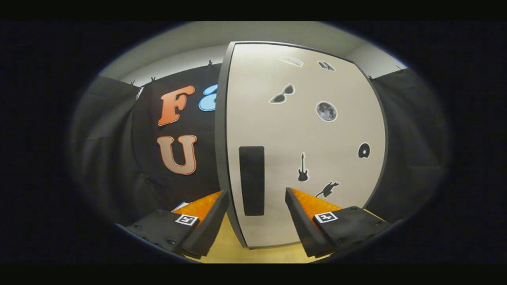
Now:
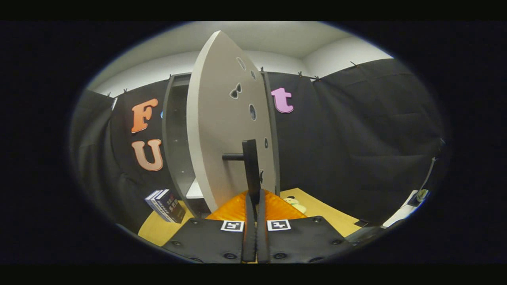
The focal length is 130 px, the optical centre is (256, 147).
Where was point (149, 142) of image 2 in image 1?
[179, 138]
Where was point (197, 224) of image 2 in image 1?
on the gripper
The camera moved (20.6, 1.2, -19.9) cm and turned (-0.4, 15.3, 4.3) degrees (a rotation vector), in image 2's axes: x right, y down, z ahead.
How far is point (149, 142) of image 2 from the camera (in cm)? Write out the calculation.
In image 1: (179, 138)
Lens distortion: too large to triangulate
Depth ≈ 80.3 cm
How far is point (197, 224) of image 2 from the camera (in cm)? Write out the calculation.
In image 1: it moves with the camera, so can't triangulate
Depth ≈ 6.8 cm
